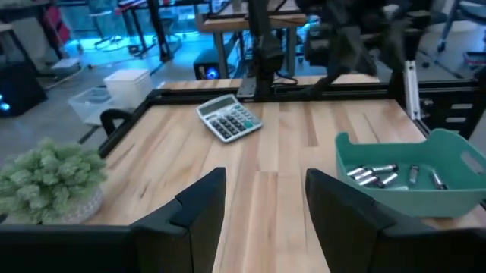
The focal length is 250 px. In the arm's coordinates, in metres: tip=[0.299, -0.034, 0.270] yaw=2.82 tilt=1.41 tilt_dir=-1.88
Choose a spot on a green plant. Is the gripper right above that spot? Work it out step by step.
Green plant: at (55, 174)
Going straight down, the gripper lands: below the image
Offset right in the image ≈ -0.307 m
Offset up in the image ≈ 0.202 m
Image right, in the arm's axes = (cos(yaw), sin(yaw)) = (cos(2.82), sin(2.82)) = (-0.949, 0.316)
Image up, in the arm's axes = (-sin(yaw), cos(yaw)) = (-0.316, -0.949)
Move = offset right × image right + offset up × image up = -0.307 × (-0.949, 0.316) + 0.202 × (-0.316, -0.949) = (0.228, -0.289) m
New position = tip + move = (0.299, -0.034) + (0.228, -0.289) = (0.527, -0.323) m
Distance to move = √(0.228² + (-0.289)²) = 0.368 m
Lined up (within 0.02 m)? 0.368 ≥ 0.02, so no
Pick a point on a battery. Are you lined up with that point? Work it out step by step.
Battery: at (390, 167)
Going straight down, the gripper lands: below the image
Offset right in the image ≈ 0.239 m
Offset up in the image ≈ 0.283 m
Image right, in the arm's axes = (cos(yaw), sin(yaw)) = (cos(2.82), sin(2.82)) = (-0.949, 0.316)
Image up, in the arm's axes = (-sin(yaw), cos(yaw)) = (-0.316, -0.949)
Move = offset right × image right + offset up × image up = 0.239 × (-0.949, 0.316) + 0.283 × (-0.316, -0.949) = (-0.316, -0.193) m
New position = tip + move = (0.299, -0.034) + (-0.316, -0.193) = (-0.017, -0.227) m
Distance to move = √((-0.316)² + (-0.193)²) = 0.370 m
Lined up (within 0.02 m)? 0.370 ≥ 0.02, so no
